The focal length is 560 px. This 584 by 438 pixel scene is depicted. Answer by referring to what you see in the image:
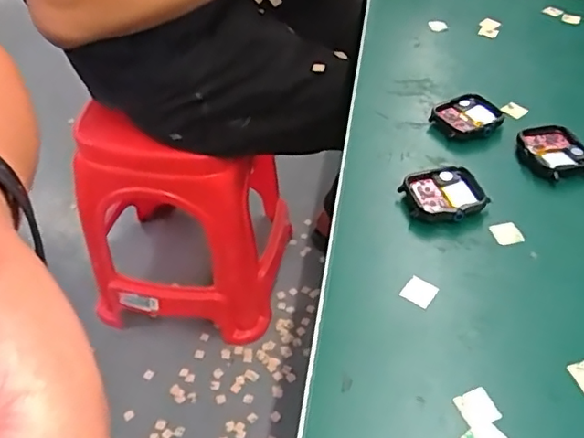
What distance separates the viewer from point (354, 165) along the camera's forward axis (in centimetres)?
36.2

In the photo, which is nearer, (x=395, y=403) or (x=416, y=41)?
(x=395, y=403)

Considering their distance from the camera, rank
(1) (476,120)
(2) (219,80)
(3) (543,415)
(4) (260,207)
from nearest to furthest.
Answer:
(3) (543,415)
(1) (476,120)
(2) (219,80)
(4) (260,207)

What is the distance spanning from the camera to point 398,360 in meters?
0.264

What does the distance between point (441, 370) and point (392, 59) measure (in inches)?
11.38

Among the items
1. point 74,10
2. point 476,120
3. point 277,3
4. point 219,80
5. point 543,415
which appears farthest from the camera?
point 277,3

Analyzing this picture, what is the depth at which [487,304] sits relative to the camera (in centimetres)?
28.3

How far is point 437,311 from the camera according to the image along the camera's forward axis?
28.2 centimetres

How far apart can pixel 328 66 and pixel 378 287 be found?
1.858 feet

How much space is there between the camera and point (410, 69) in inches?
17.78

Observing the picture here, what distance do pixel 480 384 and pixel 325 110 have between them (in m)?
0.567

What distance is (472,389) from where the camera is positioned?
0.250m

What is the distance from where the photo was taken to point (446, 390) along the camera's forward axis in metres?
0.252

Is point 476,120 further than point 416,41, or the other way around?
point 416,41

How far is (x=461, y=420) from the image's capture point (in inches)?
9.54

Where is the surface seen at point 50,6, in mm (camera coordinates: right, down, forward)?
(-248, -220, 592)

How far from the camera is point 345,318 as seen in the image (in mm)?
281

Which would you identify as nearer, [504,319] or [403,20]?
[504,319]

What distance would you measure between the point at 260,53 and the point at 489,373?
0.618m

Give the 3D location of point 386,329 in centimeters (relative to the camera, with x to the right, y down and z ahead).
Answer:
(4.6, 5.4, 27.6)

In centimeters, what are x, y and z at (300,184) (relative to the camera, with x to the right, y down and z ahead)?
(2.5, -9.8, 156.9)

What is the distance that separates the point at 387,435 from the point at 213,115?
2.017ft

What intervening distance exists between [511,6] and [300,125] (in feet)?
1.126
